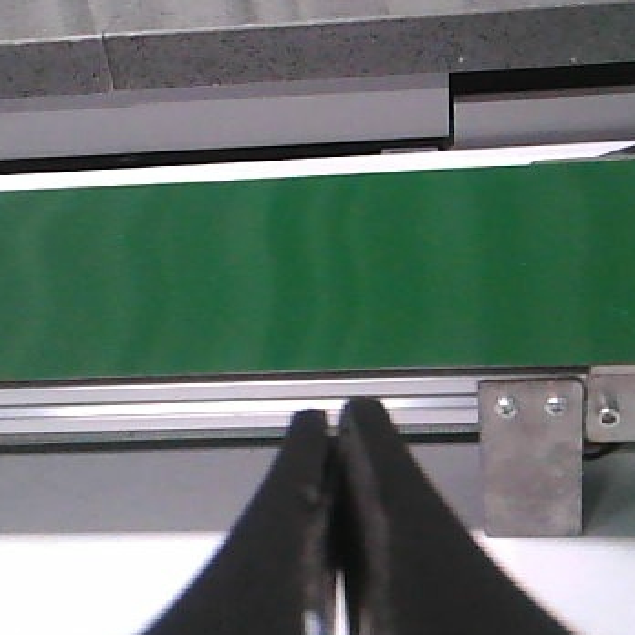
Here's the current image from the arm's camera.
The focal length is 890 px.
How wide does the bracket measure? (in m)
0.033 meters
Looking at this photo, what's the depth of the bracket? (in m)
0.295 meters
